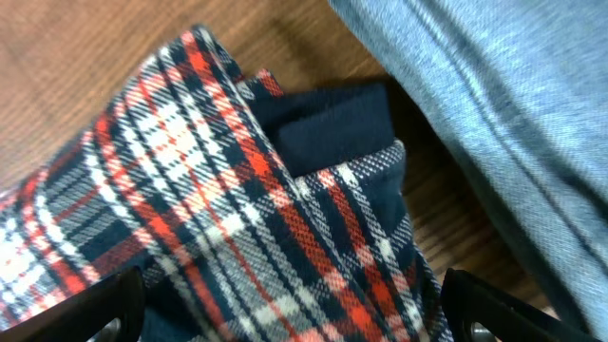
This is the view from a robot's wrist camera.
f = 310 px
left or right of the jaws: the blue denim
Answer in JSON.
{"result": "right"}
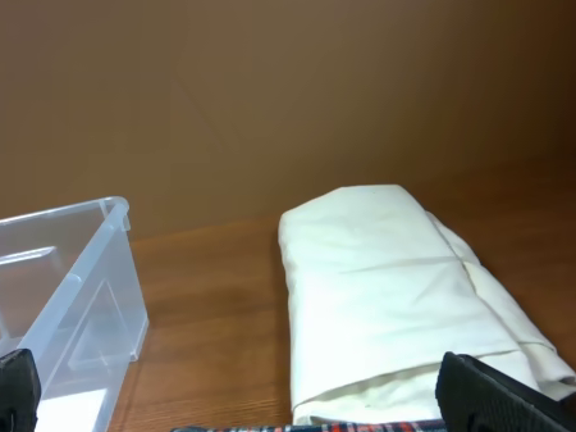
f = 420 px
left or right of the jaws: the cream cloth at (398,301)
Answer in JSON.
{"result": "right"}
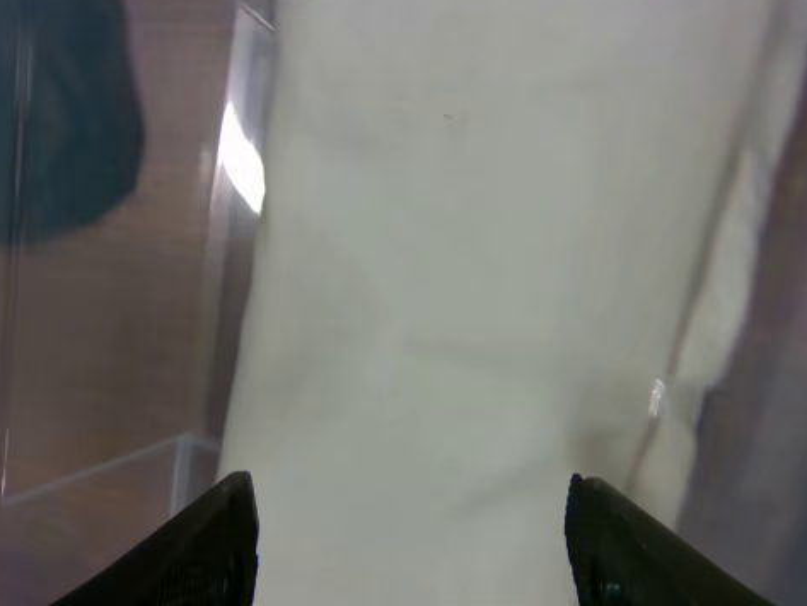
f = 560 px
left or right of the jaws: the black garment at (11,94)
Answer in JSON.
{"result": "left"}
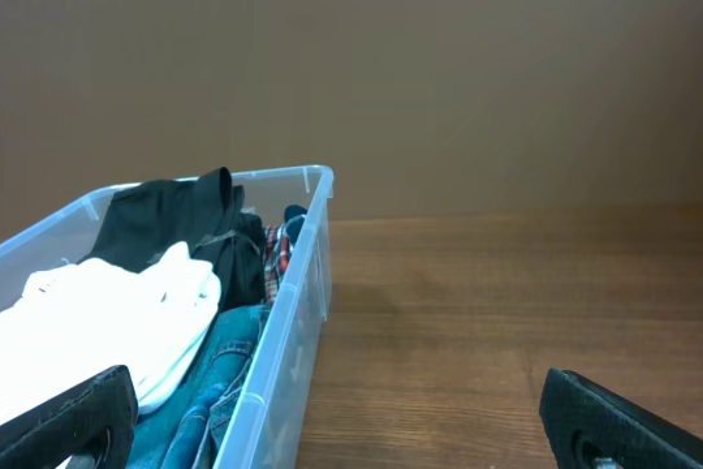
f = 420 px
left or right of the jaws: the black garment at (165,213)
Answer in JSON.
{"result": "left"}
